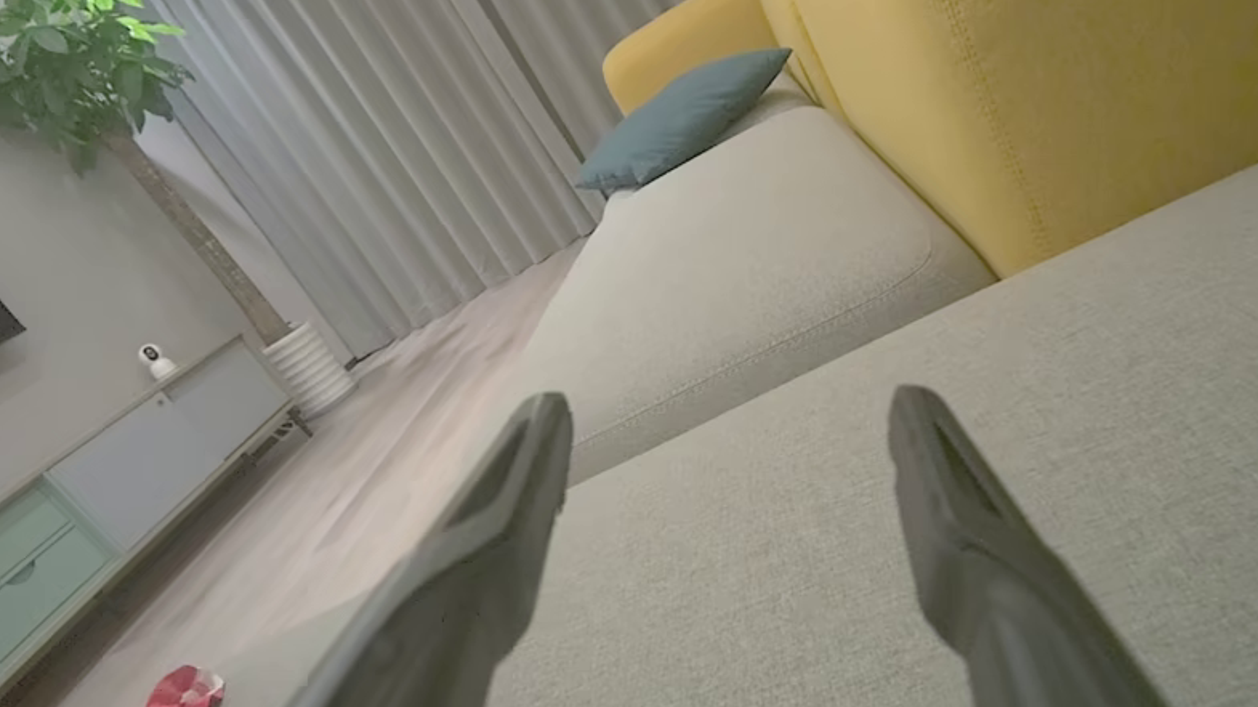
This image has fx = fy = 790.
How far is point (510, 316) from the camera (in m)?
3.19
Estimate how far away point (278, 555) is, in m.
2.09
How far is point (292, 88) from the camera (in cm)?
375.7
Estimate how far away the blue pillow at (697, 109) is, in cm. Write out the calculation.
Physical size: about 54.3 cm
Edges: (590, 189), (778, 49)
Apparent size = sqrt((778 - 590)^2 + (189 - 49)^2) = 234 px
Distance from the camera = focal length * physical size / apparent size = 790 * 54.3 / 234 = 183.3 cm
